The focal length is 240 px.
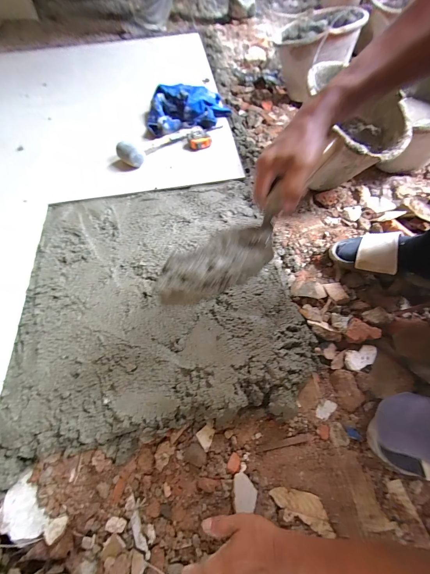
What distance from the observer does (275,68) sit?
1.048 m

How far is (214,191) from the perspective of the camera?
71.1cm

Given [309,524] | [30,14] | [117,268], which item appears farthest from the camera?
[30,14]

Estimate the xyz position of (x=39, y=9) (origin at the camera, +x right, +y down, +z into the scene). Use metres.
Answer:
(-1.204, -1.904, 1.642)

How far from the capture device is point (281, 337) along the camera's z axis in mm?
499

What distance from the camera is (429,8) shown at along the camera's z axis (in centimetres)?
22.7

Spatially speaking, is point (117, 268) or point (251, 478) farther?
point (117, 268)

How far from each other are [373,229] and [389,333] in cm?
27.7

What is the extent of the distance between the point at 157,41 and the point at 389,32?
165.9 cm

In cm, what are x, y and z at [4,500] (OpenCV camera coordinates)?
(-35.8, 36.2, 40.6)

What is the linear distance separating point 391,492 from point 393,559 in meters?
0.253

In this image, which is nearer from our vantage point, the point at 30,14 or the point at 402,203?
the point at 402,203

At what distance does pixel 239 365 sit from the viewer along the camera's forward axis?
0.478 metres

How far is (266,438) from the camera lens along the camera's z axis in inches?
18.20

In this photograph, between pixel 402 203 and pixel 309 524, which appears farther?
pixel 402 203

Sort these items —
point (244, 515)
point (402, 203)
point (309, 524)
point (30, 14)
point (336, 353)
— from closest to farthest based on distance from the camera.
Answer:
1. point (244, 515)
2. point (309, 524)
3. point (336, 353)
4. point (402, 203)
5. point (30, 14)

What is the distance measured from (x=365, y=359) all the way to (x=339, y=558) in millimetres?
339

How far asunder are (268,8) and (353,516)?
224.6 cm

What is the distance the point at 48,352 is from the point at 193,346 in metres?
0.303

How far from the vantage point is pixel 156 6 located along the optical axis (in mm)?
1285

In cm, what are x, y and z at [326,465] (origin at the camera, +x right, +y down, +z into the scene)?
(20.1, 32.2, 43.1)

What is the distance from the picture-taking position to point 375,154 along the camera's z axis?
0.527 metres

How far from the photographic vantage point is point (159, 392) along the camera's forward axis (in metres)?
0.462
